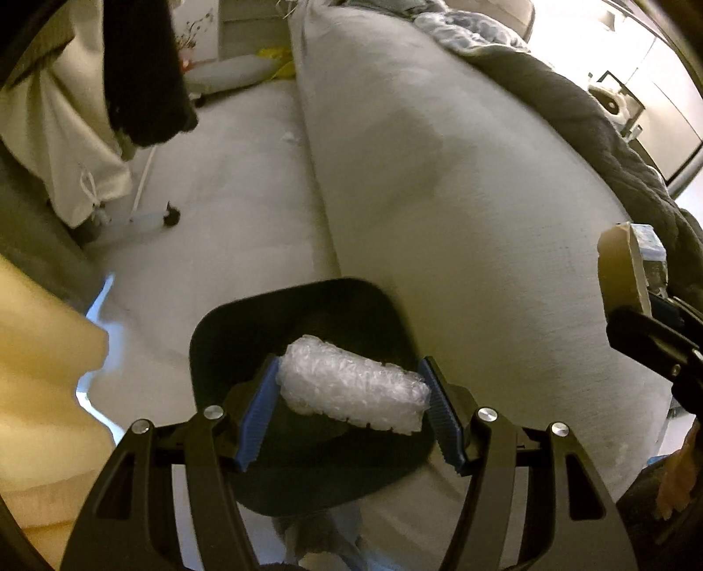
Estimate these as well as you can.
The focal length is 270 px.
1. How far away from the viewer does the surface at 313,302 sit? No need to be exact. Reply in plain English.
From the lens, the surface at 313,302 is about 0.27 metres away.
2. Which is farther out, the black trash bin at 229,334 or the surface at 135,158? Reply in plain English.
In this photo, of the black trash bin at 229,334 and the surface at 135,158, the more distant one is the surface at 135,158.
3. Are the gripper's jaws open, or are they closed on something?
Closed on a bubble-wrapped item
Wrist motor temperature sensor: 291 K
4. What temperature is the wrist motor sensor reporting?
The wrist motor sensor reports 291 K.
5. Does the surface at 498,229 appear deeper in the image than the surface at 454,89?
No
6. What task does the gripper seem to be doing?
Putting bubble wrap in a bin
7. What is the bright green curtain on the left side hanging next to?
The fabric at the lower left is yellow, not bright green, and it hangs beside a pale floor.
